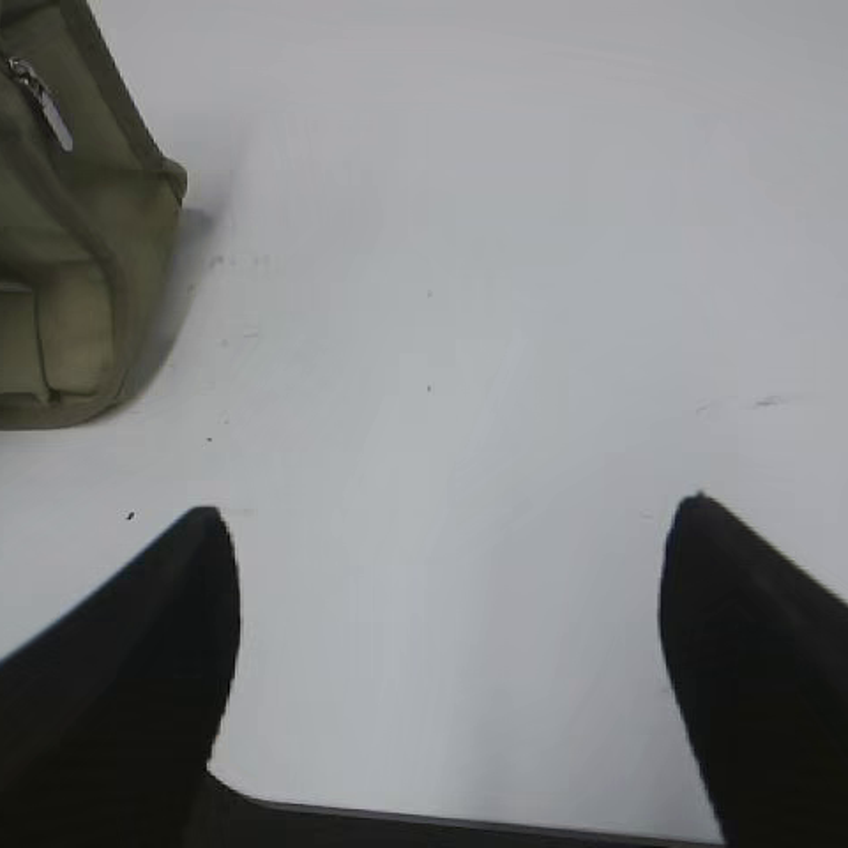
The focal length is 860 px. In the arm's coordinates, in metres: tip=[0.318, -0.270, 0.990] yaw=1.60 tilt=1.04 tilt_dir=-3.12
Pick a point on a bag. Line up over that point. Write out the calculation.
Bag: pixel (15, 248)
Going straight down, the gripper lands at: (439, 833)
Error right in the picture ≈ -0.178 m
Error up in the picture ≈ 0.218 m
Picture right, in the arm's axes = (cos(yaw), sin(yaw)) = (cos(1.60), sin(1.60)) = (-0.029, 1.000)
Picture up, in the arm's axes = (-sin(yaw), cos(yaw)) = (-1.000, -0.029)
Move = error right × picture right + error up × picture up = -0.178 × (-0.029, 1.000) + 0.218 × (-1.000, -0.029) = (-0.213, -0.184) m
Target = tip + move = (0.318, -0.270) + (-0.213, -0.184) = (0.105, -0.454) m
Length of the move = √((-0.213)² + (-0.184)²) = 0.281 m
Lined up already (within 0.02 m)? 0.281 ≥ 0.02, so no
